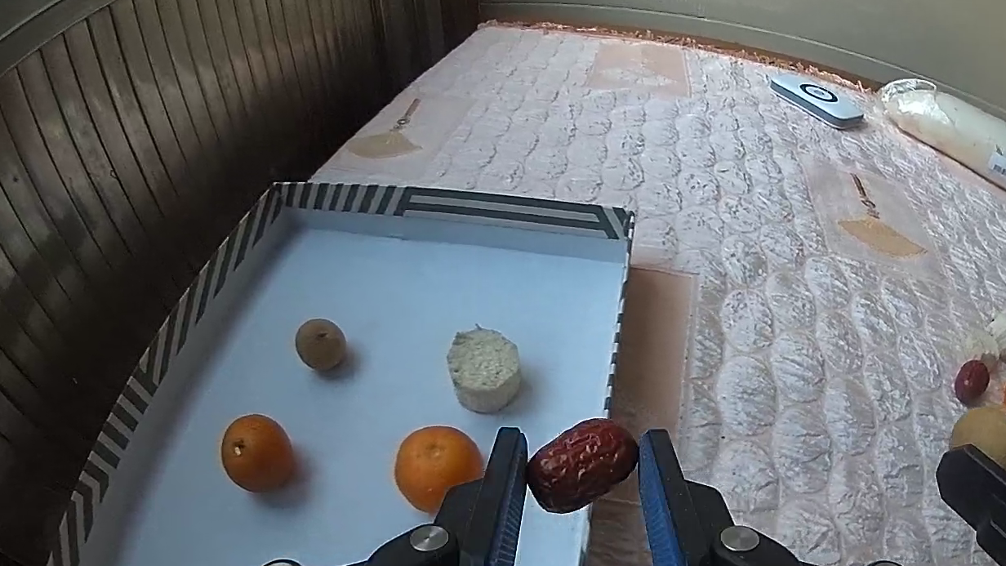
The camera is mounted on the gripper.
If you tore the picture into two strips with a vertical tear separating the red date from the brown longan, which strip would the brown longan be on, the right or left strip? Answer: Left.
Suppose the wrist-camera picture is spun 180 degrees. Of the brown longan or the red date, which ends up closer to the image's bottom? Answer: The brown longan.
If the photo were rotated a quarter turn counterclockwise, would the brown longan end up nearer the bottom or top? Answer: Bottom.
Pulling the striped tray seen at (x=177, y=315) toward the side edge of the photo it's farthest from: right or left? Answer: Right.
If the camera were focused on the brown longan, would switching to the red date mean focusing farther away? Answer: No.
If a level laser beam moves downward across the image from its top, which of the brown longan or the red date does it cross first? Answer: The brown longan.
